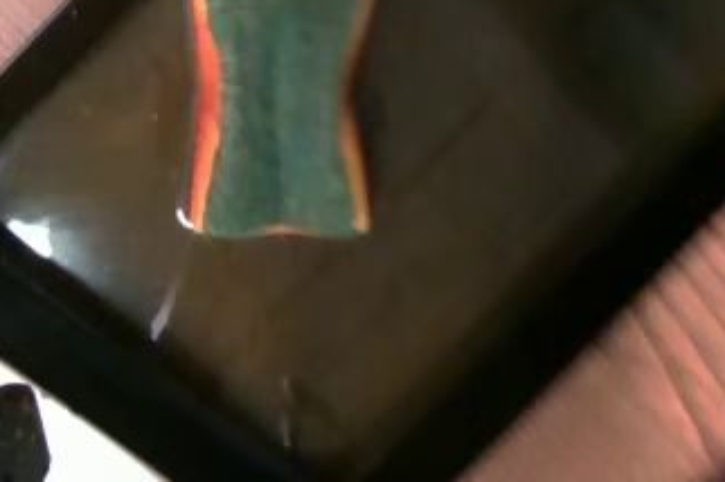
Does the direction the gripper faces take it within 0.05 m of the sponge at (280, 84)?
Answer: yes
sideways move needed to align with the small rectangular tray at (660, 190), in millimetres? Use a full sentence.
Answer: The left-right offset of the small rectangular tray at (660, 190) with respect to the end effector is 98 mm right.
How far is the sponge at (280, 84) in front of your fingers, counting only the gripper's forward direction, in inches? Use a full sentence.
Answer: To be level with the sponge at (280, 84), the gripper must still advance 5.3 in.
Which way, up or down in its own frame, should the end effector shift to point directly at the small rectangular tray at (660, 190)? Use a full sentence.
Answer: To aim directly at the small rectangular tray at (660, 190), the end effector must shift, in its own frame, down.
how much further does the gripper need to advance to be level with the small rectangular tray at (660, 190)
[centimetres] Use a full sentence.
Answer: For the fingertips to be even with the small rectangular tray at (660, 190), the arm must advance 17.0 cm.
